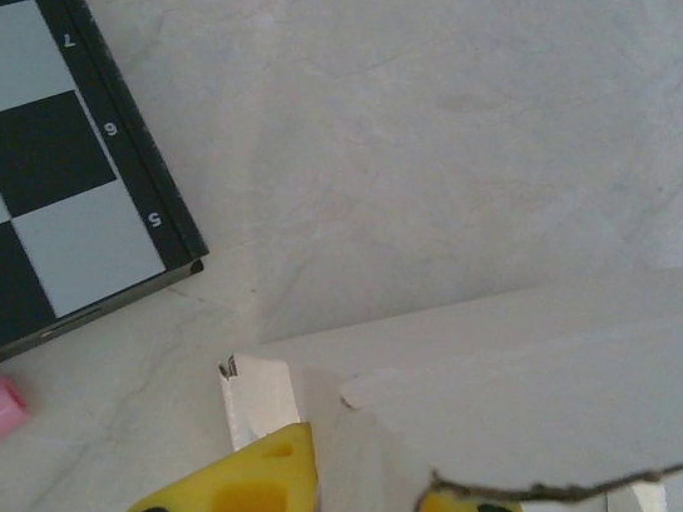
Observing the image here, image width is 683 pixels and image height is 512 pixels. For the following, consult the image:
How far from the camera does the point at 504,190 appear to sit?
292 mm

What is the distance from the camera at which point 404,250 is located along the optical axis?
0.26 m

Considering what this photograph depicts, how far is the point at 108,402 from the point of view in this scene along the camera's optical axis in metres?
0.20

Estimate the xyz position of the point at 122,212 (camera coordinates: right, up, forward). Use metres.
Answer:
(-0.084, 0.017, 0.183)

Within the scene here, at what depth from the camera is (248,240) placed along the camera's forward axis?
0.782ft

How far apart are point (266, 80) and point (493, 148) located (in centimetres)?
13.7

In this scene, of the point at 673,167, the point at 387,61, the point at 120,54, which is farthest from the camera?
the point at 673,167

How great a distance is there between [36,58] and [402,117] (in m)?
0.18

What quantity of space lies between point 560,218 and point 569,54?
0.11 m

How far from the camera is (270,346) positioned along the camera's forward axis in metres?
0.22

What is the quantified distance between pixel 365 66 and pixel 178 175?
4.80 inches

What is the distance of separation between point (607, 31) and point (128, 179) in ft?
1.08

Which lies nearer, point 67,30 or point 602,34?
point 67,30

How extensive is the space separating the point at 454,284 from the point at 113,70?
19.2 centimetres

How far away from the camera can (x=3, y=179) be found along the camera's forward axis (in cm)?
17.2

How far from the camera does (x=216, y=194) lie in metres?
0.24

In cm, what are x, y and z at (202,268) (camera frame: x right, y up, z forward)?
(-6.5, -0.6, 22.7)

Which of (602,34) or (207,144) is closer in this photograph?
(207,144)

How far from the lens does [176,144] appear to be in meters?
0.24

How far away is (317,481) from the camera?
6.9 cm

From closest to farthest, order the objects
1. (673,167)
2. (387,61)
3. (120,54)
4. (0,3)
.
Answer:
1. (0,3)
2. (120,54)
3. (387,61)
4. (673,167)

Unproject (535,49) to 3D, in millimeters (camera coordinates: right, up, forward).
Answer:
(123, 131, 321)
